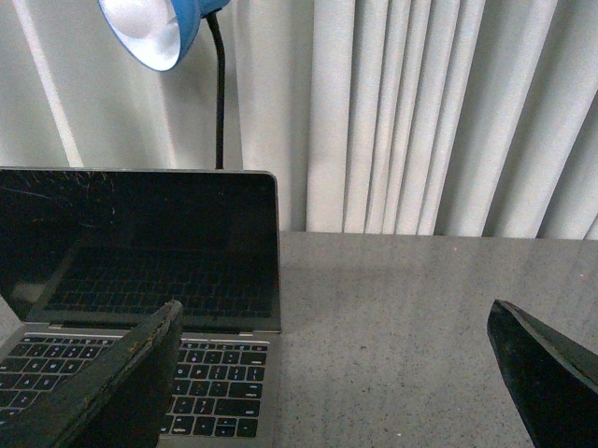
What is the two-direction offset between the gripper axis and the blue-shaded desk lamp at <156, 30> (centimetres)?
15.0 left, 5.7 up
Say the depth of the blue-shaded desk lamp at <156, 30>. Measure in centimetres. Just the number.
36.3
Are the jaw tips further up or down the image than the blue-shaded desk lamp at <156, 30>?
down
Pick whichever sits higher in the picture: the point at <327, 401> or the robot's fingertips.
the robot's fingertips
